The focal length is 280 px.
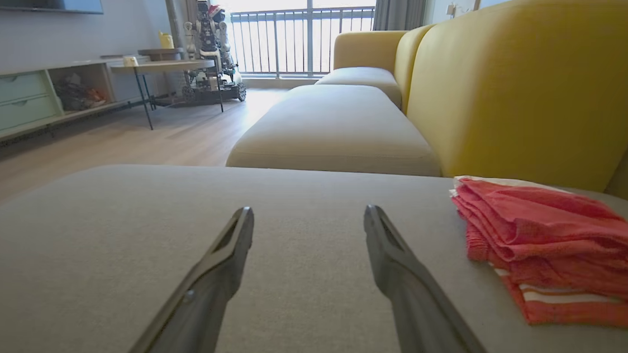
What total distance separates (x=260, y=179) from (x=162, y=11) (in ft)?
12.83

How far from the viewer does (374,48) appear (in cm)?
279.5

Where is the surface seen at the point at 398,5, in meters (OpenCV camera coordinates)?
(1.005, -2.051, 3.406)

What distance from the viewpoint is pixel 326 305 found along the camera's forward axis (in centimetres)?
23.5

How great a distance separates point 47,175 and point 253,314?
6.044 feet

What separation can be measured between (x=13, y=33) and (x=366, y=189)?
2904 mm

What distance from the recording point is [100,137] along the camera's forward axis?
2.02 m

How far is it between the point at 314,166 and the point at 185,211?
1.282 feet

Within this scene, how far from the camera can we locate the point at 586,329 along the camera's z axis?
214mm

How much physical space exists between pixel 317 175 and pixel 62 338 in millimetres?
374

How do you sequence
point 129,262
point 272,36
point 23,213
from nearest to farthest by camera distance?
point 129,262, point 23,213, point 272,36

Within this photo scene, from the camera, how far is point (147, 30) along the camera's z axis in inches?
123.04

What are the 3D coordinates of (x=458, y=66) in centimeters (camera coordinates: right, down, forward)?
(37.1, -28.2, 73.0)

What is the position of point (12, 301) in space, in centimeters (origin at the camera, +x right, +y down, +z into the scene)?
(-29.5, 12.2, 23.8)

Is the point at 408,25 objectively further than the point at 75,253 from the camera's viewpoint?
Yes

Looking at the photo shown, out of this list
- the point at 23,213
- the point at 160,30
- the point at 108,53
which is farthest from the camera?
the point at 160,30

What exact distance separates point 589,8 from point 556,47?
0.08 m

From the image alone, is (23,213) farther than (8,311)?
Yes

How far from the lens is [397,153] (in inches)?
28.11

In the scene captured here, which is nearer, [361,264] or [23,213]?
[361,264]

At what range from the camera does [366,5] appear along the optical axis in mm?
3664

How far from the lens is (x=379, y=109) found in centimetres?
107.2

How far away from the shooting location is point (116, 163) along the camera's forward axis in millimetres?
1575
